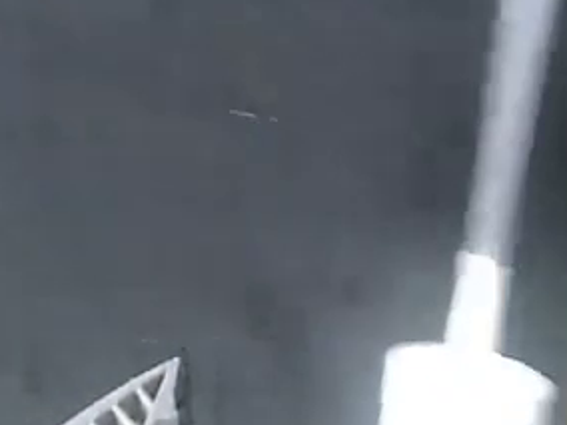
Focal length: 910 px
Query: Report the depth value at the surface at 138,370. Tell me briefly.
Result: It's roughly 19.3 centimetres from the lens.
Query: I'd like the distance from the camera to the surface at 362,20. Tell me briefly.
Result: The depth is 15.7 centimetres.
Query: 30 centimetres — is the surface at 202,314 closer than that to the camera?
Result: Yes
Query: camera to the surface at 136,138 distance pls
Tell me briefly.
Result: The camera is 18.6 centimetres from the surface at 136,138.
